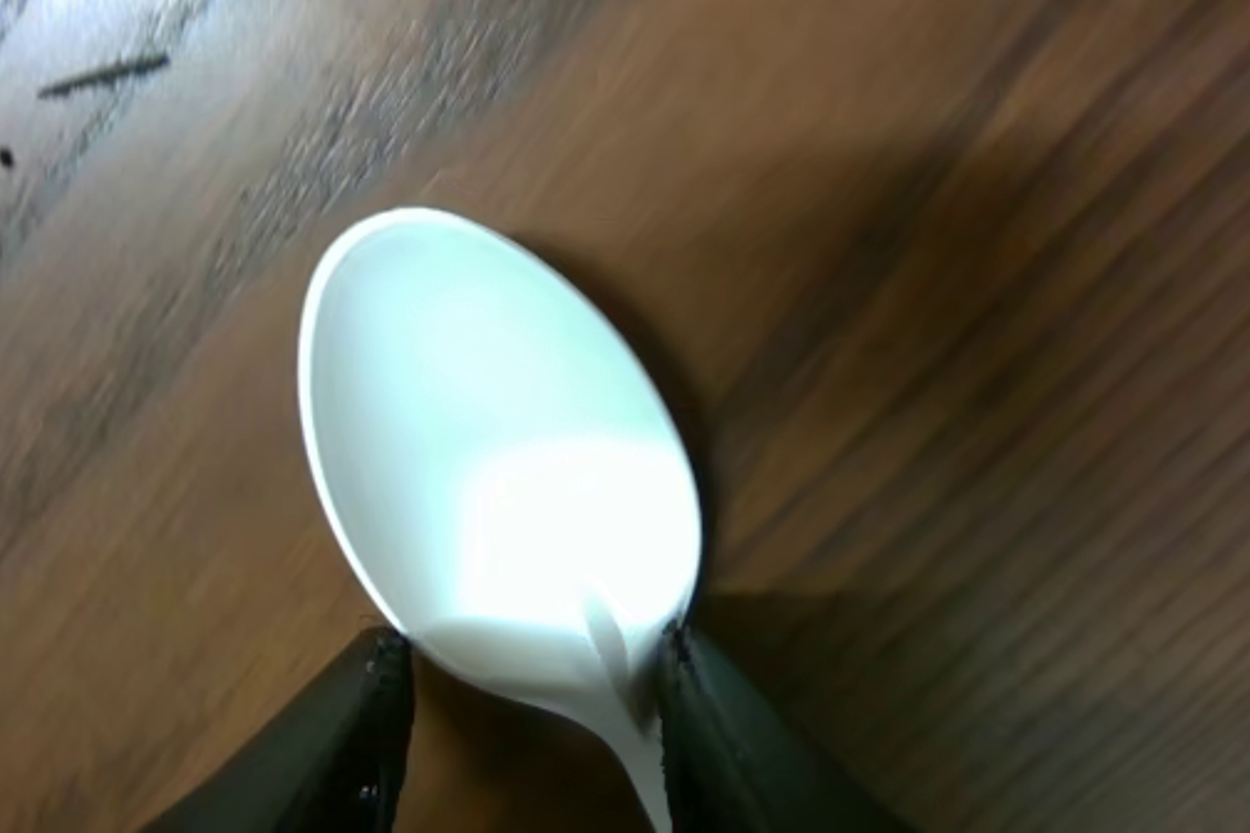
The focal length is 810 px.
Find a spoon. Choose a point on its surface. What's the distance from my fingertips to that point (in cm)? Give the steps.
Where the fingertips would meet: pixel (515, 673), depth ≈ 9.5 cm
Spoon: pixel (499, 464), depth ≈ 9.5 cm
Forward = object depth - fingertip depth = 9.5 - 9.5 = 0.0 cm
Right of the fingertips ≈ -0.2 cm
Down from the fingertips ≈ -2.5 cm
Straight-line distance = √(forward² + right² + down²) = √(0.0² + (-0.2)² + (-2.5)²) = 2.5 cm
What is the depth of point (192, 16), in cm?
8.1
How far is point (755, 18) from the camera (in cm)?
8.5
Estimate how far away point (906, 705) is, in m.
0.112
